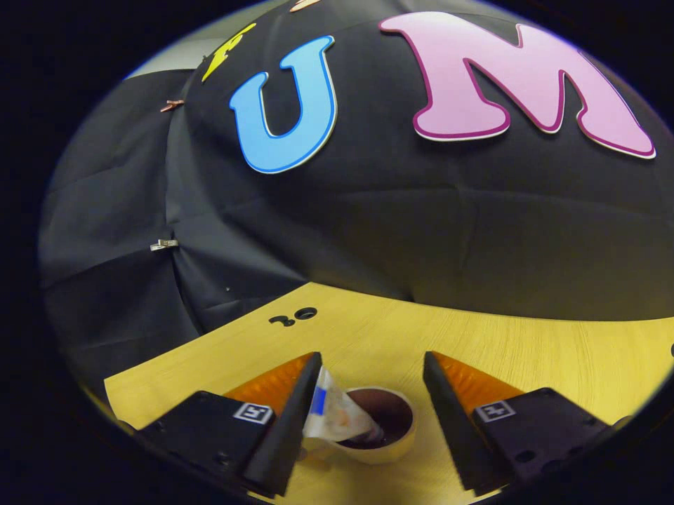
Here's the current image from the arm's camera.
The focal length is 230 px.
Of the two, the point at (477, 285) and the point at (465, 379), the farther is the point at (477, 285).
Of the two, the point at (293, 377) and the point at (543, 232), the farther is the point at (543, 232).
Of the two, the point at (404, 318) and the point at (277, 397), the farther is the point at (404, 318).
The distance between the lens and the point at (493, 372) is 21 cm.
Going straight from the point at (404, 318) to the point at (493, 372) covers 21 cm.
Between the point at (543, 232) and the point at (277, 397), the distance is 35 cm.
